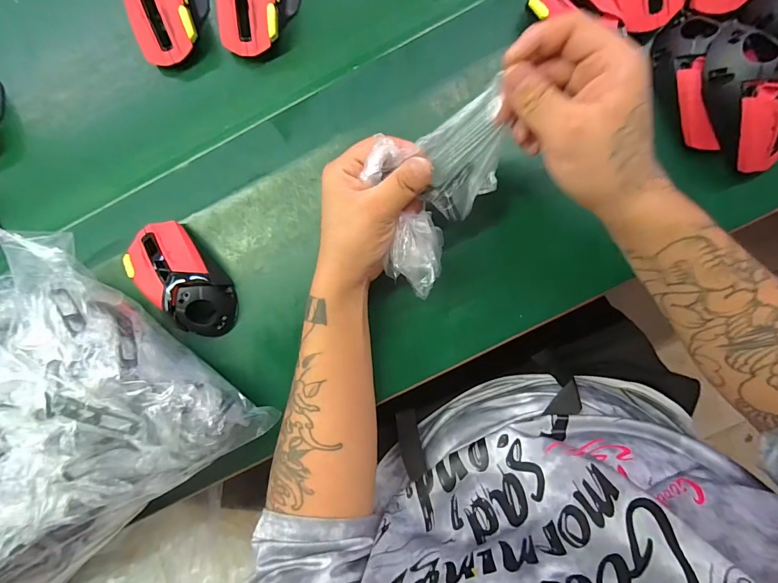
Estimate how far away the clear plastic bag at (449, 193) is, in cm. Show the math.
Endpoints: (500, 75), (384, 261)
Real size: about 17.0 cm
Apparent size = sqrt((500 - 384)^2 + (261 - 75)^2) = 219 px
Focal length: about 390 px
Depth = focal length * real size / apparent size = 390 * 17.0 / 219 = 30.3 cm
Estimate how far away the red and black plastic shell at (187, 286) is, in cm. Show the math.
Endpoints: (138, 232), (229, 331)
Real size: about 13.0 cm
Apparent size = sqrt((229 - 138)^2 + (331 - 232)^2) = 134 px
Depth = focal length * real size / apparent size = 390 * 13.0 / 134 = 37.8 cm
